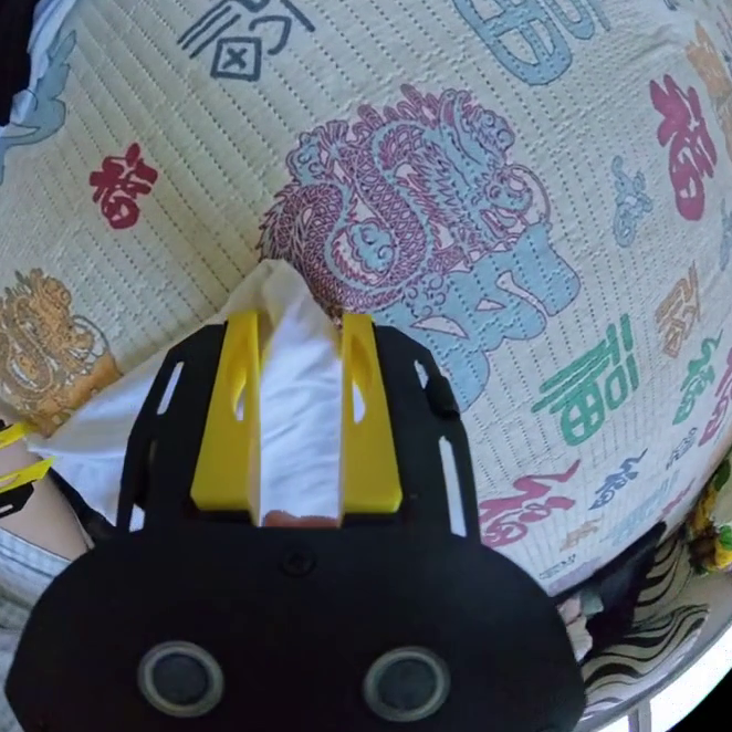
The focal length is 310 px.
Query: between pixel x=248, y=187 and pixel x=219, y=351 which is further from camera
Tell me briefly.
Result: Pixel x=248, y=187, I'd say.
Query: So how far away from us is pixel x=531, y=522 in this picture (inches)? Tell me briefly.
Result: Estimated at 10.4 inches.
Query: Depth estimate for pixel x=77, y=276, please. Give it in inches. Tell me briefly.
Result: 5.2 inches, roughly.
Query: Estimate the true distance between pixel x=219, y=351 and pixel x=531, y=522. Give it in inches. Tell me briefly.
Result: Estimated: 12.3 inches.
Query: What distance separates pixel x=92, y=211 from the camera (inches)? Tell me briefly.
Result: Somewhere near 4.6 inches.
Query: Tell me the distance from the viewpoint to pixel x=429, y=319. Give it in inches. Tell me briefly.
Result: Estimated at 6.5 inches.
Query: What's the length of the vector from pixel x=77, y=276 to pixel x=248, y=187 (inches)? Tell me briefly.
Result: Looks like 5.0 inches.
